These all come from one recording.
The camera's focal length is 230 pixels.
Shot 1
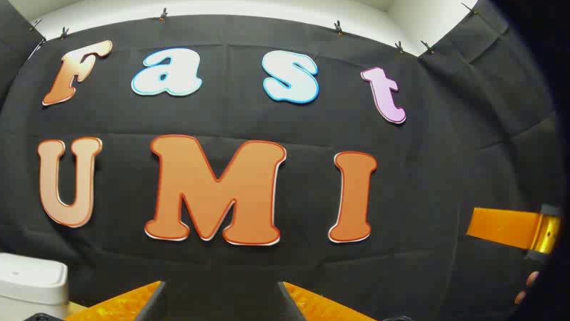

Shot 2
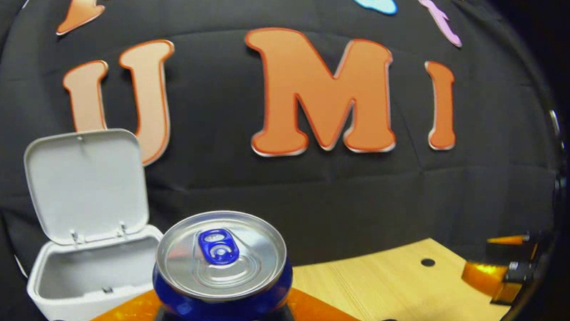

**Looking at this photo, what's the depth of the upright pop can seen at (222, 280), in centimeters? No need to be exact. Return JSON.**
{"value_cm": 8}

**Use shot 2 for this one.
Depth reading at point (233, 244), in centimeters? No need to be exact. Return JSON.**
{"value_cm": 9}

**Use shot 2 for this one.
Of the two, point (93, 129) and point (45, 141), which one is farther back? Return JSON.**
{"value": "point (93, 129)"}

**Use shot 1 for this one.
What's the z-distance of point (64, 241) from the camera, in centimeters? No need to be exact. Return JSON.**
{"value_cm": 44}

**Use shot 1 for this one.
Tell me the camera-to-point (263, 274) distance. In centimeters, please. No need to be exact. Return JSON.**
{"value_cm": 63}

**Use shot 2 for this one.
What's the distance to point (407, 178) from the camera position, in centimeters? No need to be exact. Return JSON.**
{"value_cm": 58}

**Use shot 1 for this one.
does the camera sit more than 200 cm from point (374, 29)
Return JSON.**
{"value": false}

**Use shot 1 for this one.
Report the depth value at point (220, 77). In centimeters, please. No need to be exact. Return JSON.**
{"value_cm": 70}

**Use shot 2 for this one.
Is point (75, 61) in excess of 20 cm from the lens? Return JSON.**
{"value": true}

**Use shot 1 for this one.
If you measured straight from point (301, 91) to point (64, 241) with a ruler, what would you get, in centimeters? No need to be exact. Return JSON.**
{"value_cm": 101}

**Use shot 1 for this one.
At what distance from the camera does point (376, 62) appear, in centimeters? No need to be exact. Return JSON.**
{"value_cm": 94}

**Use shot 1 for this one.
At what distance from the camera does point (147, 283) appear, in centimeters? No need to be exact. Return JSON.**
{"value_cm": 51}

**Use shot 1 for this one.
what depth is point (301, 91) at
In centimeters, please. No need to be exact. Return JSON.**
{"value_cm": 77}

